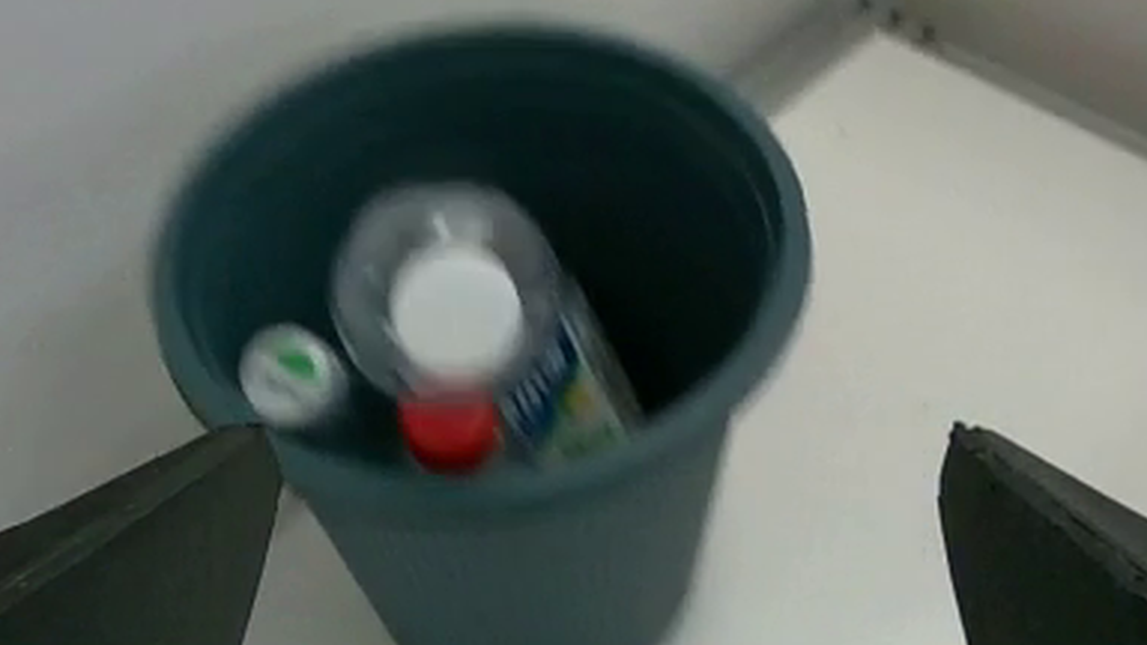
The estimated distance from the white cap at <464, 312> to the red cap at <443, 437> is 10.1 cm.
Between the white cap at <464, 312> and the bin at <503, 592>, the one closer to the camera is the white cap.
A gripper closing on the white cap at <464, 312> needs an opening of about 3.2 cm.
